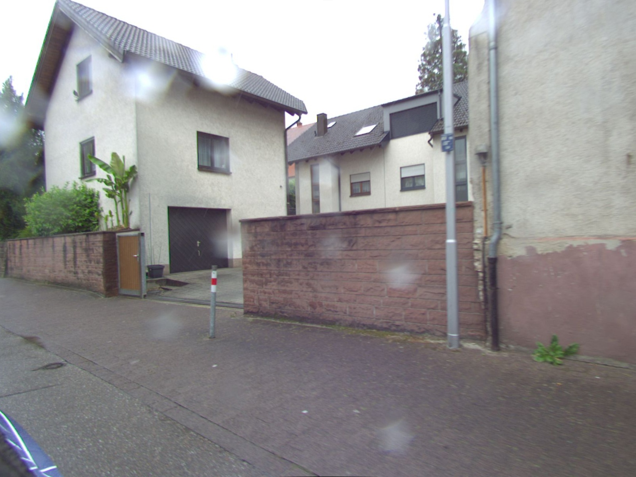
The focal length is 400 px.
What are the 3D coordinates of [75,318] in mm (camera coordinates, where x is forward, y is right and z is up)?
(8105, -4845, -1559)

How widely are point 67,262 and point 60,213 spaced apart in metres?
1.90

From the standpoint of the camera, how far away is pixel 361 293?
5.68 meters

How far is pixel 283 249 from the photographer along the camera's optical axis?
6.61m

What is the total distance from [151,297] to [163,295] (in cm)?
43

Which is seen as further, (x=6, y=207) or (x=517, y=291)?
(x=6, y=207)

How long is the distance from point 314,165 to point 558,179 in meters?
21.0

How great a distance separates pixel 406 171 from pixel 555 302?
17932 millimetres

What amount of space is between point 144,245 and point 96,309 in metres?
1.84

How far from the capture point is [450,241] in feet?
15.0

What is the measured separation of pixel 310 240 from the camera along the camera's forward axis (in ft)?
20.7

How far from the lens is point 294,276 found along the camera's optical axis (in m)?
6.50

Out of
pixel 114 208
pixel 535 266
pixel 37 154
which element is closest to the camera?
pixel 535 266

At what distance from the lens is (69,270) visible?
39.4ft

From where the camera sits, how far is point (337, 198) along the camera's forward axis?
24.2 metres

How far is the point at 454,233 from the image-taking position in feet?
15.1

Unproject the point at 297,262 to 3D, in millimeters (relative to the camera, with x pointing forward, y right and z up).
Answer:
(6457, -315, -370)

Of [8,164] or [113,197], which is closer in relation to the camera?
[113,197]

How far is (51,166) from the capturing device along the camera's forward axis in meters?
16.7

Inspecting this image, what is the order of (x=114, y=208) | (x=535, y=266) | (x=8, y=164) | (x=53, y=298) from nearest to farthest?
(x=535, y=266) → (x=53, y=298) → (x=114, y=208) → (x=8, y=164)

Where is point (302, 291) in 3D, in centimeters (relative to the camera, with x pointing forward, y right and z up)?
(643, -25, -83)

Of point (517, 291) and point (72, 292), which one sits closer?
point (517, 291)

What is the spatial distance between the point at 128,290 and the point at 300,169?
646 inches
